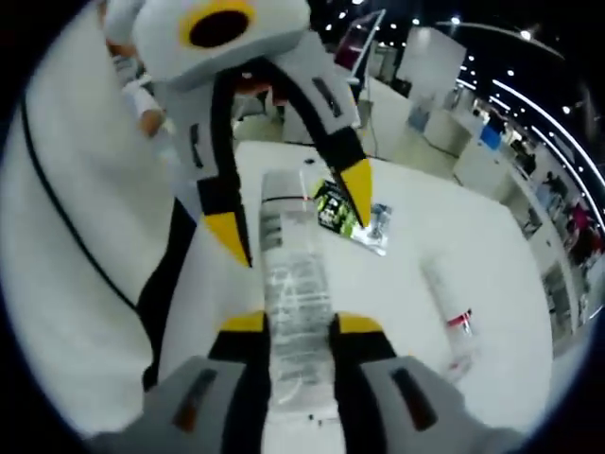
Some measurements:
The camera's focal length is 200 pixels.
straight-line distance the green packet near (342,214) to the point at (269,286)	253 millimetres
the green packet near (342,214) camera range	343 millimetres
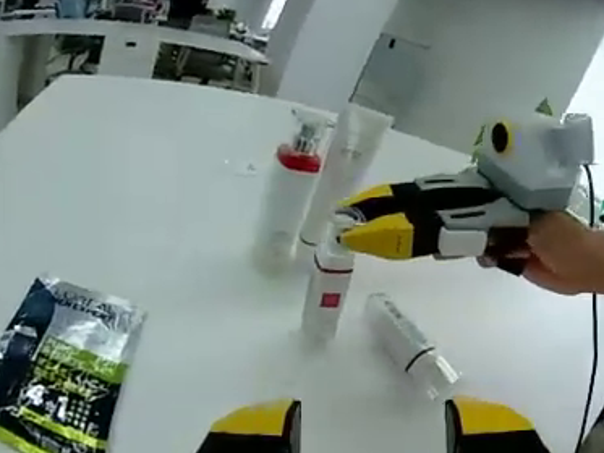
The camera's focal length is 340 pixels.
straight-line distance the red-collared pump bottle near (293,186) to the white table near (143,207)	201 millimetres
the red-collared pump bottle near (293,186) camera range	309 millimetres
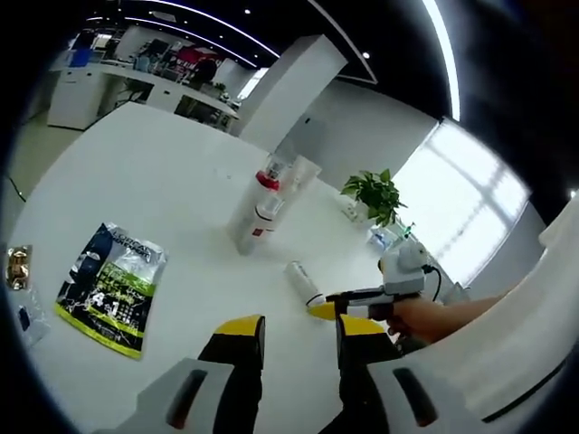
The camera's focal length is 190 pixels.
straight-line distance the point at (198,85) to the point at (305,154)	2355 millimetres
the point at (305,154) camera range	3170 millimetres
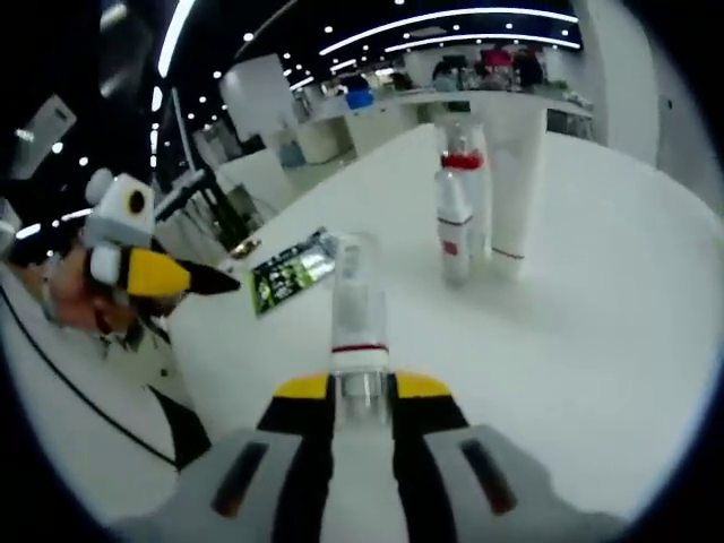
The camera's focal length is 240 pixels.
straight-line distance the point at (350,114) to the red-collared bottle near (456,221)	2880 millimetres
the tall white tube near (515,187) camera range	163 millimetres
